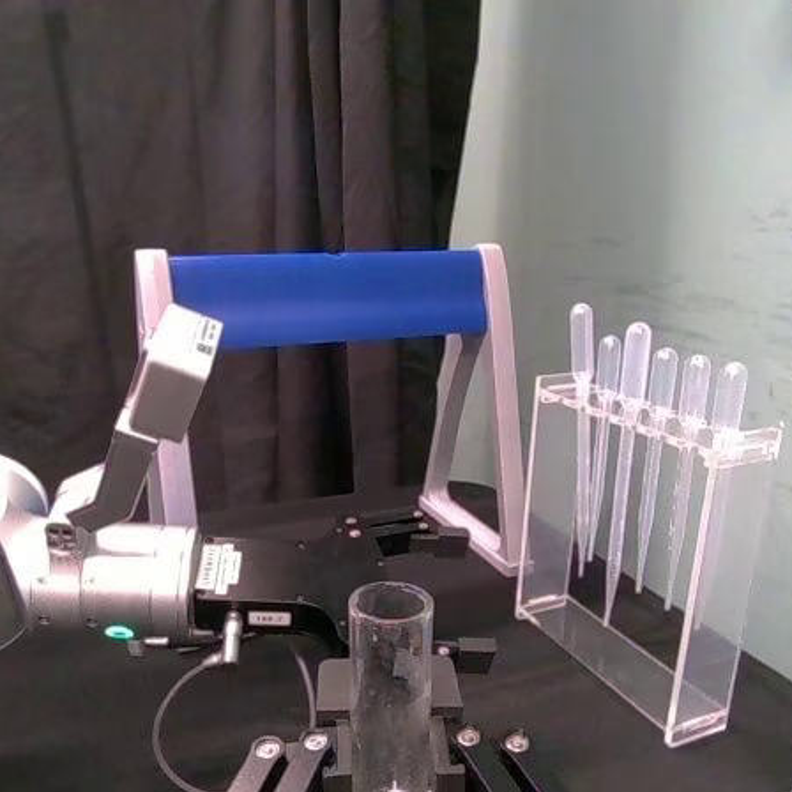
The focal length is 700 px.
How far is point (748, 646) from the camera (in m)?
0.81
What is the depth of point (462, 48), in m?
1.02
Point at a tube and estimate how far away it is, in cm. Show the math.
Position in the image: (391, 709)
Opposite edges: (351, 708), (433, 707)
Apparent span = √((433 − 351)² + (708 − 707)²) = 82 px
Real span ≈ 1.7 cm
Distance from the camera = focal length × real span ÷ apparent span = 700 × 1.7 ÷ 82 = 14.5 cm
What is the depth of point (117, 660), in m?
0.49
